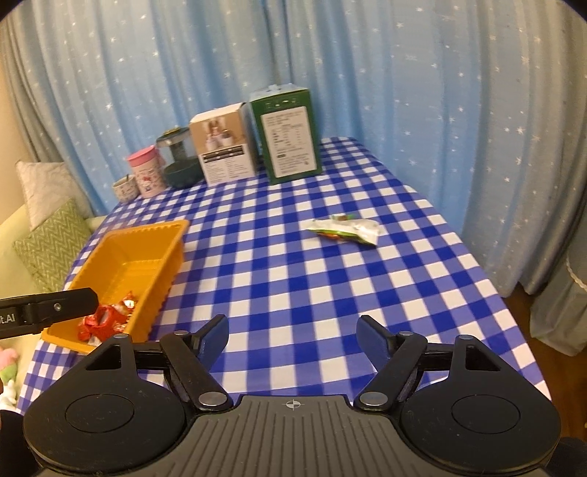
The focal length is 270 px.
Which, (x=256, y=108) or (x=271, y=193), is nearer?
(x=256, y=108)

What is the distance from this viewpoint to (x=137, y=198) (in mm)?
771

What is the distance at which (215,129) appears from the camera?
61.0 centimetres

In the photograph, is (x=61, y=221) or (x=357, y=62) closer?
(x=357, y=62)

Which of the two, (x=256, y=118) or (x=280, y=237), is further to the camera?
(x=256, y=118)

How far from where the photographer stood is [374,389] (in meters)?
0.061

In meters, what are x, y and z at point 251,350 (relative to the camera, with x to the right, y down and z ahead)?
(-0.049, 0.116, 0.317)

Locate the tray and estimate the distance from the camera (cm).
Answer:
(167,264), 39.9 cm

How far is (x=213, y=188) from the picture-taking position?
2.251ft

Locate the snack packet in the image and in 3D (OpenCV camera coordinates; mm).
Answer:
[345,230], at (84, -36, 426)

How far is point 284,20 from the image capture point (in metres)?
0.621

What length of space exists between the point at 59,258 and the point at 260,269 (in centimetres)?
120.5

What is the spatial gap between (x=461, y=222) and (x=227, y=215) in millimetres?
988

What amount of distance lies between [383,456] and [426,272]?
0.359 metres

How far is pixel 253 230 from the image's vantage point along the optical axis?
1.657ft

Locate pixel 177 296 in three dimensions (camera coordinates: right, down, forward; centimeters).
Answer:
(-18.2, 6.8, 40.9)

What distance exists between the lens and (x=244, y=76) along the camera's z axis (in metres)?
0.689

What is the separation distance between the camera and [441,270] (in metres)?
0.349

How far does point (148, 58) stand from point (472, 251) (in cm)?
157.3
